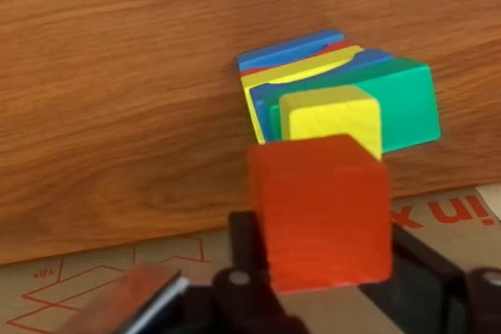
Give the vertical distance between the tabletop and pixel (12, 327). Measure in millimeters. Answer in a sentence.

Relative to the tabletop, the height of pixel (12, 327) is 50 millimeters.

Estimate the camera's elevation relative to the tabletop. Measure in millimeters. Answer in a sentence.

The camera is 359 millimeters above the tabletop.

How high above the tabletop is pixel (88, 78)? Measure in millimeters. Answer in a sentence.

Pixel (88, 78) is 0 millimeters above the tabletop.

